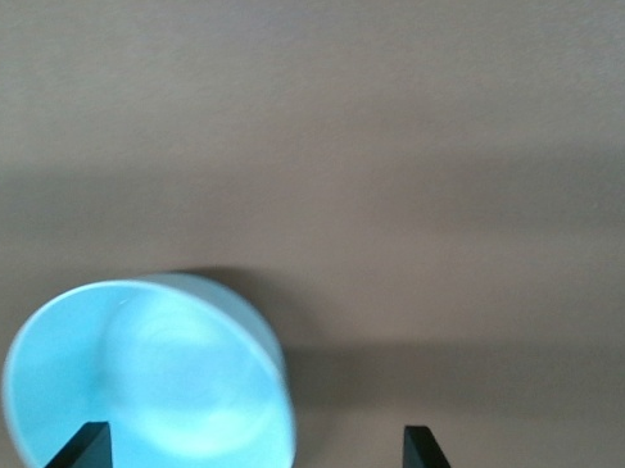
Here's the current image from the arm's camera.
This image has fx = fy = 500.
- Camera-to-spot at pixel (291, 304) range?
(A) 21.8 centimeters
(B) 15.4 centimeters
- A
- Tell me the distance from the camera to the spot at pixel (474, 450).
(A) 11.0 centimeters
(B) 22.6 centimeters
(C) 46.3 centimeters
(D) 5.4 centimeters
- B
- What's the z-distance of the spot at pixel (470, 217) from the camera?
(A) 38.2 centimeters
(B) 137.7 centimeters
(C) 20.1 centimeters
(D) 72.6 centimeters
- C
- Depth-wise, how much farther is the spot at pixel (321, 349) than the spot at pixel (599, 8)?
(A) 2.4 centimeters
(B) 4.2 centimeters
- B
